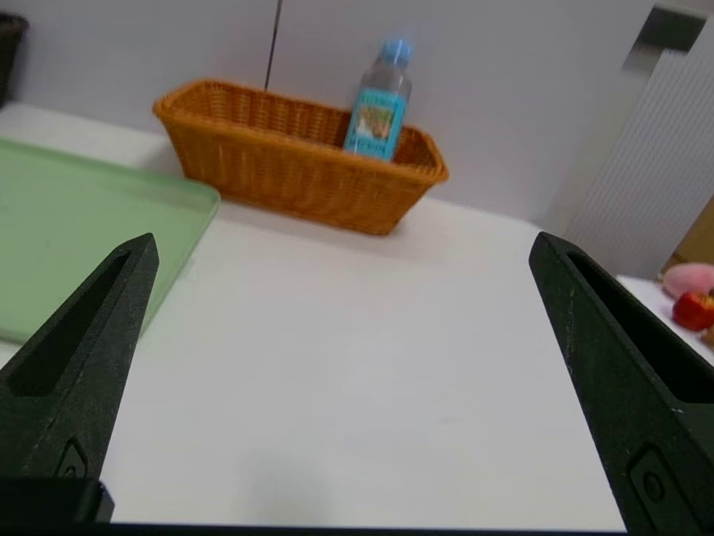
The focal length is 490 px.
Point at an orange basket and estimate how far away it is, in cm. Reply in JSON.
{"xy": [257, 140], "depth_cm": 43.6}
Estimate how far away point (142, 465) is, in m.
0.228
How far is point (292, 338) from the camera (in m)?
0.337
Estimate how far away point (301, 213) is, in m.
0.506
